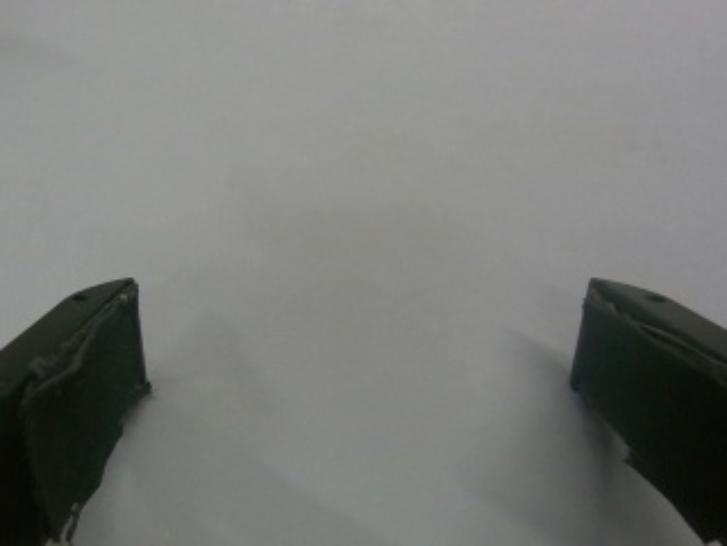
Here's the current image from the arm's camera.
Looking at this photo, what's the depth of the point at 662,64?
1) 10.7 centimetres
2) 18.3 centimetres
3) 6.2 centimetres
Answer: 2)
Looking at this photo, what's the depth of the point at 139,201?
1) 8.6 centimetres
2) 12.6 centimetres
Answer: 2)
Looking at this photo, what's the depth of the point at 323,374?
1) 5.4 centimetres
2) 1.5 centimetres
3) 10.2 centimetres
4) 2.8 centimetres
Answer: 3)
